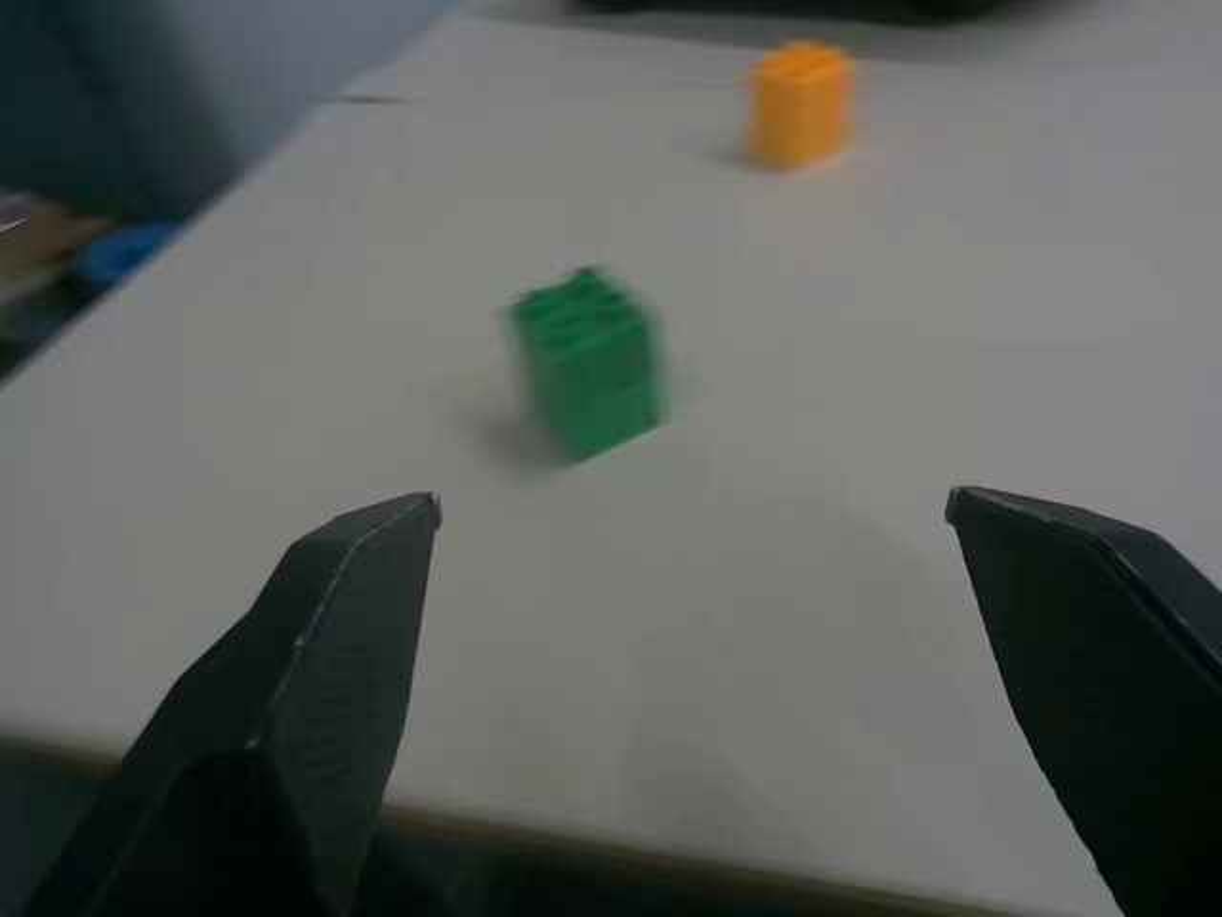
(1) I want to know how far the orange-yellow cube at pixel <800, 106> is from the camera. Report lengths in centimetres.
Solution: 32.1 cm
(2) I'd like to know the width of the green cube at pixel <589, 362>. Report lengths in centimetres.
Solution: 4.0 cm
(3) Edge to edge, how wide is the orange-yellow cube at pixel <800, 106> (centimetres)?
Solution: 4.4 cm
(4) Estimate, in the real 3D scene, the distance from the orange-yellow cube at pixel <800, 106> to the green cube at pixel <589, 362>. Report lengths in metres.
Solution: 0.195 m
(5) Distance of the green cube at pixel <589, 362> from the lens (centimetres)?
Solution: 20.0 cm
